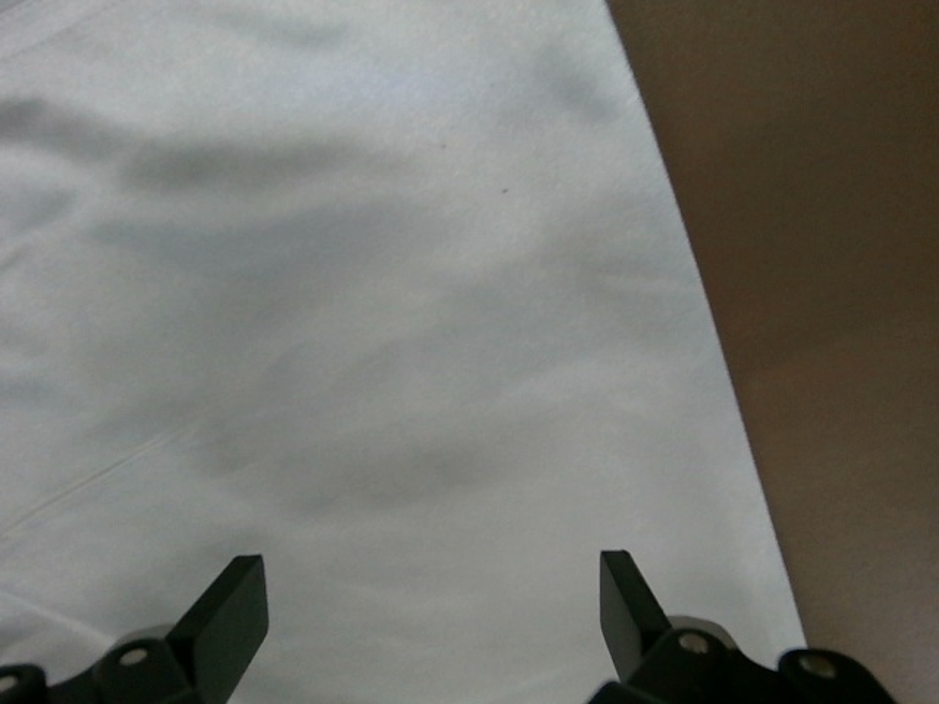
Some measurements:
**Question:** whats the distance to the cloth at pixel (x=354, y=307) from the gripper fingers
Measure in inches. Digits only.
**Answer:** 4

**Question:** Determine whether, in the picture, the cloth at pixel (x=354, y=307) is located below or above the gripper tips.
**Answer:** above

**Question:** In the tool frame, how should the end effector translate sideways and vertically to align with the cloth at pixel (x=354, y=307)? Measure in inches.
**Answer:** 1 left / 3 up

